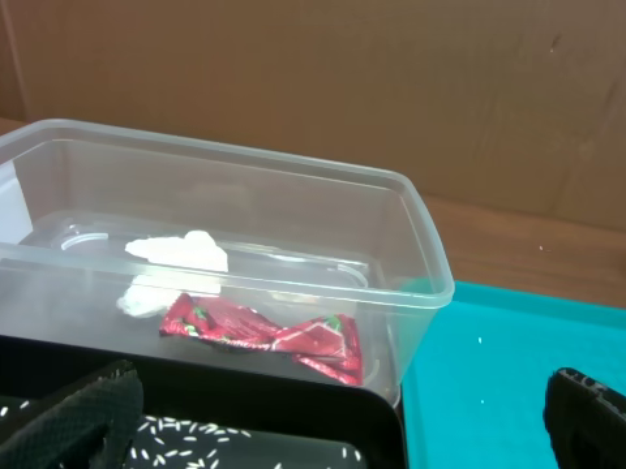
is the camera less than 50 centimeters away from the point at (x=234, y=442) Yes
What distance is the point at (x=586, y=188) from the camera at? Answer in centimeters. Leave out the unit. 58.7
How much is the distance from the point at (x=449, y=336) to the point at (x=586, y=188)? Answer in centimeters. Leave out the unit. 39.7
